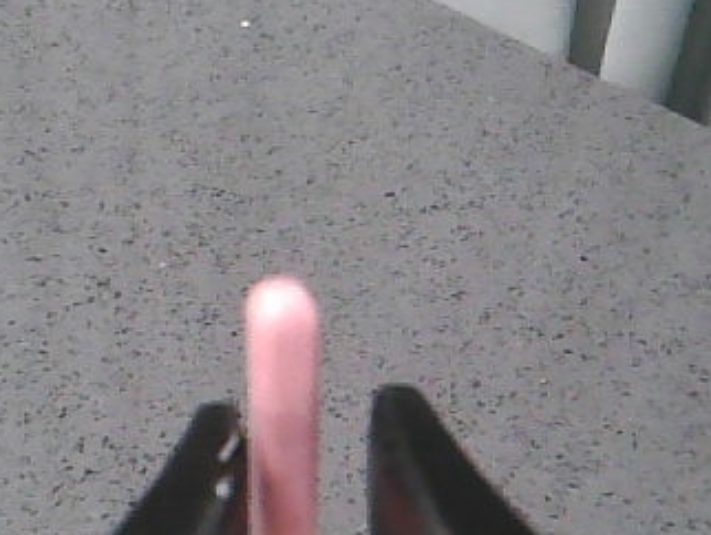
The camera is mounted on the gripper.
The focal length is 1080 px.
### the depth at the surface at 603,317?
It's 413 millimetres away.

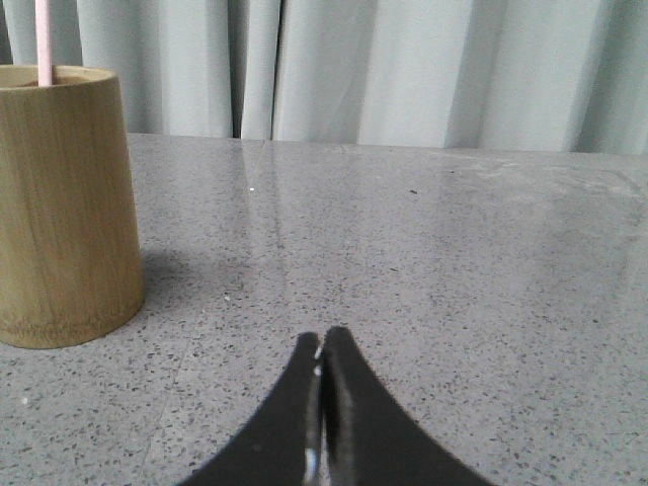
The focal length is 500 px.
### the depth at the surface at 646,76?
It's 665 millimetres away.

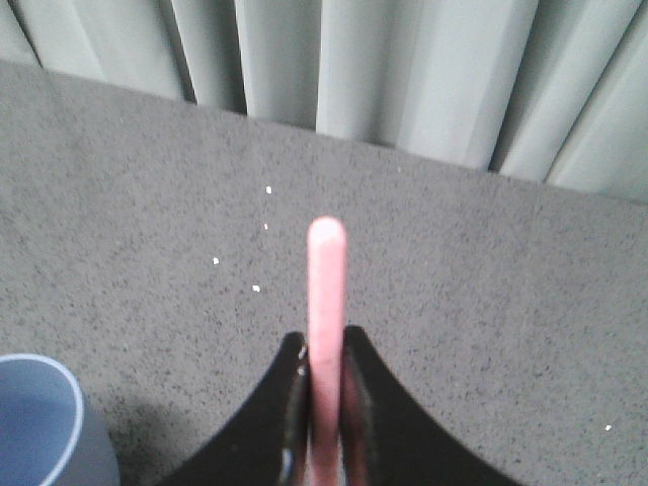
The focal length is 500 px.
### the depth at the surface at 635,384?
It's 348 millimetres away.

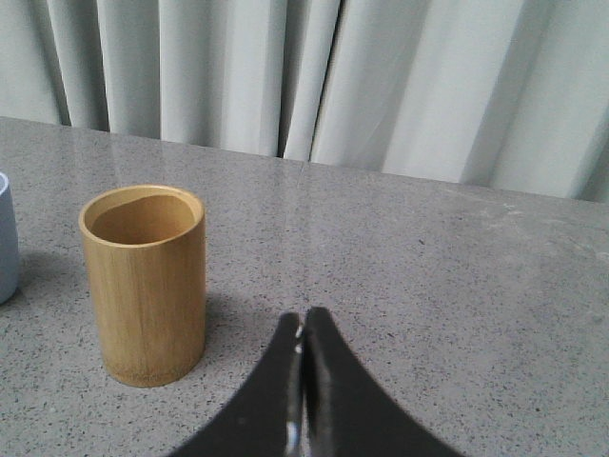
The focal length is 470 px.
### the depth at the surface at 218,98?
It's 735 millimetres away.

